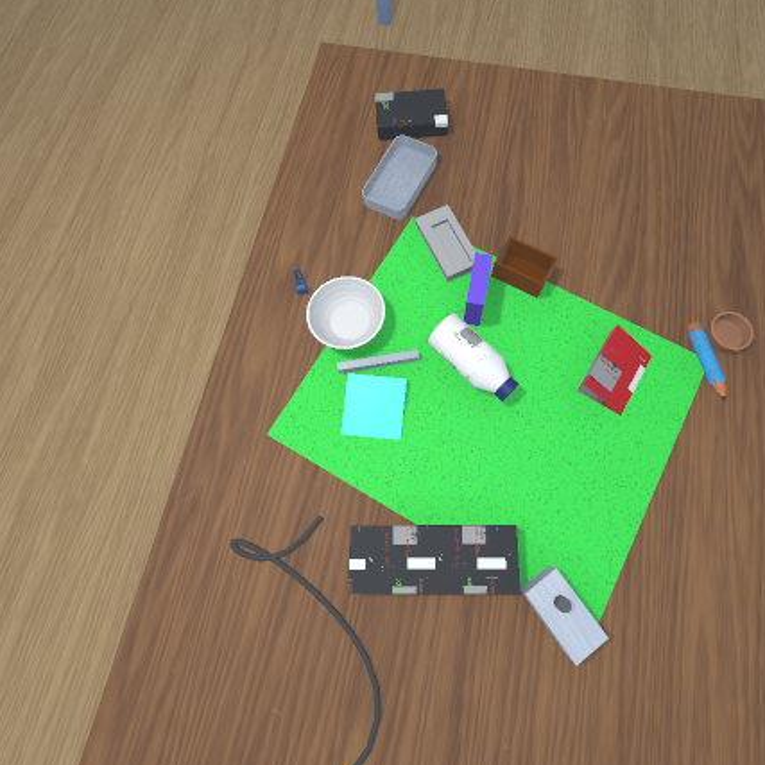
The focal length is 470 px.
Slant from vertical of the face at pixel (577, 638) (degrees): 90
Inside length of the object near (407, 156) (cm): 11.7
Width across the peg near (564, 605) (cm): 1.4
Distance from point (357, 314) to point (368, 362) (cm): 7.3
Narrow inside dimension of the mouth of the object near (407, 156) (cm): 6.4
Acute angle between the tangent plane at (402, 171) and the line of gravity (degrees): 90
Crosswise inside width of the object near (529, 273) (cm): 3.8
